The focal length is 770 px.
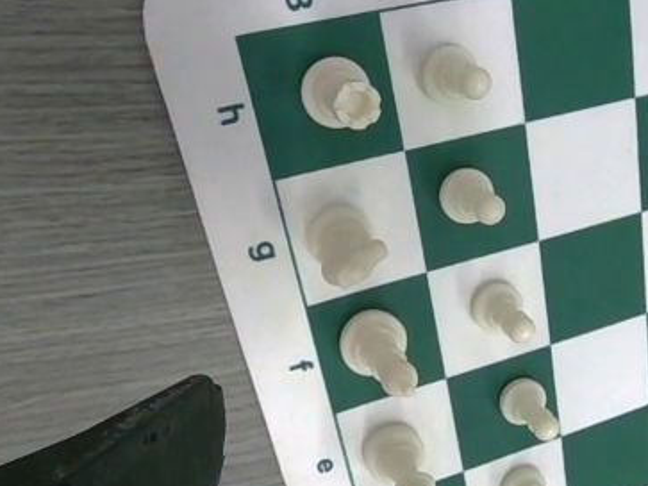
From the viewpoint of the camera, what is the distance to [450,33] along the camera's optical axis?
0.208 m

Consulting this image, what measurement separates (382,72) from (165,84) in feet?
0.179

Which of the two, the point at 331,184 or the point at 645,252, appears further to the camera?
the point at 645,252

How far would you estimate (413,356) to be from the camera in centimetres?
23.5

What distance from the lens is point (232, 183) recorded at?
0.210 meters

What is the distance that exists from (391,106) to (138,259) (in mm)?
78

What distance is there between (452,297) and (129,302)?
0.298ft

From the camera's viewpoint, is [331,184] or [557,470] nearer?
[331,184]

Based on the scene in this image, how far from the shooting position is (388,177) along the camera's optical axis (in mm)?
217

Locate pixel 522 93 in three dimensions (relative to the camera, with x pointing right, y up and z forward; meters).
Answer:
(0.057, 0.043, 0.217)

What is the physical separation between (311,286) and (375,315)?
0.066 feet

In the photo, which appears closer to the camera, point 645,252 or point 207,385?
point 207,385

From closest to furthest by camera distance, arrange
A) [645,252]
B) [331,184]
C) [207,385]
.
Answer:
1. [207,385]
2. [331,184]
3. [645,252]

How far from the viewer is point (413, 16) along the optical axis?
205 mm

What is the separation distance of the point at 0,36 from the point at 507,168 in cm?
13.1

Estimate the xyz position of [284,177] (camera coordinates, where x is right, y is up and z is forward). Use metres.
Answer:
(-0.009, 0.017, 0.212)

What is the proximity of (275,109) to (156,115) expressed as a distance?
29 mm

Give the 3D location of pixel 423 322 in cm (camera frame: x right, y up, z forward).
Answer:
(3.1, -2.4, 23.3)

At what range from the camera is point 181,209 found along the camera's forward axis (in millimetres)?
209

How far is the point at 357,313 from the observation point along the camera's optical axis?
22.7cm

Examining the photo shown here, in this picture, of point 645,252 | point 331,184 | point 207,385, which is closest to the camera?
point 207,385

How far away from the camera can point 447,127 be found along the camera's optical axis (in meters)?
0.216

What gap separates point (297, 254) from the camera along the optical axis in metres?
0.218
